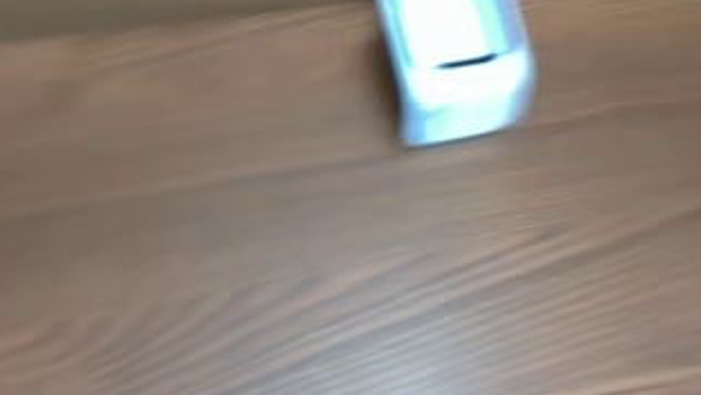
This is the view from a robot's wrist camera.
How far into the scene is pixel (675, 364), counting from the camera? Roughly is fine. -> 50 cm
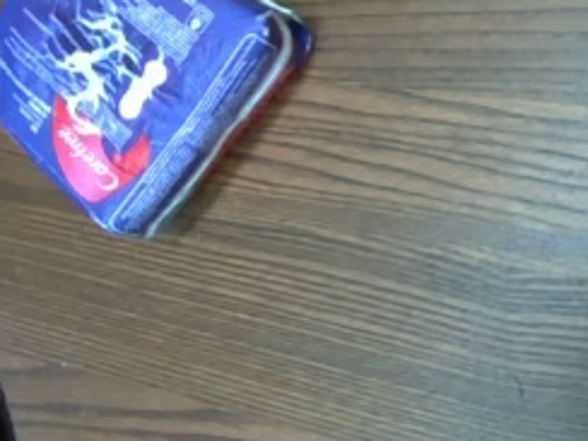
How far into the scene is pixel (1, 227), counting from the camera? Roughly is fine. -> 46 cm
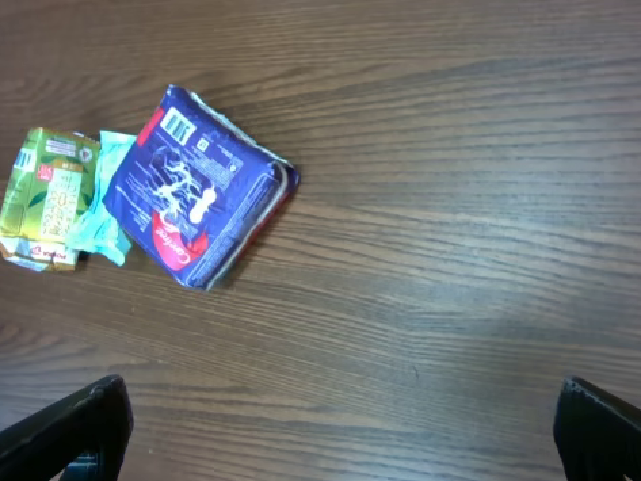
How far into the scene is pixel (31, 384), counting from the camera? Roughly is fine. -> 49 cm
